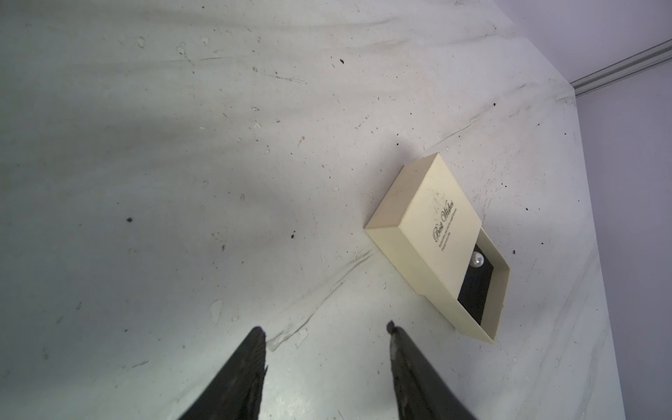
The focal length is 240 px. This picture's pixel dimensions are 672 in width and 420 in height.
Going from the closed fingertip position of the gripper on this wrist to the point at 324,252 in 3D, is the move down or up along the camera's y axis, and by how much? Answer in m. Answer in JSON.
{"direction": "up", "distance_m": 0.020}

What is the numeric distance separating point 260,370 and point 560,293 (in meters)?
0.504

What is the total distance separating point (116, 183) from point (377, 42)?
9.16 inches

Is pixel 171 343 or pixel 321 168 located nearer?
pixel 171 343

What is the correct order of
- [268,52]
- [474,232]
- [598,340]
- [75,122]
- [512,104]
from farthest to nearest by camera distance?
[598,340], [512,104], [474,232], [268,52], [75,122]

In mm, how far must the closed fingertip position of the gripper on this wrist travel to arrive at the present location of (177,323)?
83

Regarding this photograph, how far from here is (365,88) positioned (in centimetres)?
21.1

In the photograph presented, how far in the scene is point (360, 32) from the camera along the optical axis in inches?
8.54

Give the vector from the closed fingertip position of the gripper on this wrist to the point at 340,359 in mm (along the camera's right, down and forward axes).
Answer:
(6, 49, 69)

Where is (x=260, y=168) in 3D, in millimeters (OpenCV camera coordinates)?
(-46, -23, 153)

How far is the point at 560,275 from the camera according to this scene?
1.275 ft

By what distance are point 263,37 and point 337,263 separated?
16.0 centimetres

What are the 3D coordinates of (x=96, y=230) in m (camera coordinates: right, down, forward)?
(-0.109, 0.010, 0.110)

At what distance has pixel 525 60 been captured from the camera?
43.2 centimetres

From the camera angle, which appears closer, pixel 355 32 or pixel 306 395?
pixel 306 395

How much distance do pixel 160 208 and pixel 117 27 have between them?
0.302 ft

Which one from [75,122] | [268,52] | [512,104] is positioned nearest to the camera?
[75,122]

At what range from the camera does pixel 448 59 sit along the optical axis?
0.292m

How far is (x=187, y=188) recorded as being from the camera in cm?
13.1

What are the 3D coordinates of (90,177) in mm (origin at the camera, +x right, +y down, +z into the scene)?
(-113, -13, 111)

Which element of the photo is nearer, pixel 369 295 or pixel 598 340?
pixel 369 295

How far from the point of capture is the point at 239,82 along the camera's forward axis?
153mm

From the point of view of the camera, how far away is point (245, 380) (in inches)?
2.60

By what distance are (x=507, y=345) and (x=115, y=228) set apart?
1.246ft

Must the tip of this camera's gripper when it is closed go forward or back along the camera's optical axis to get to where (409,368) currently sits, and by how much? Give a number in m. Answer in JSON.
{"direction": "back", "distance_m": 0.020}

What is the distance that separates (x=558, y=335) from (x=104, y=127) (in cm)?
55.7

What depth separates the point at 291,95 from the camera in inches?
6.75
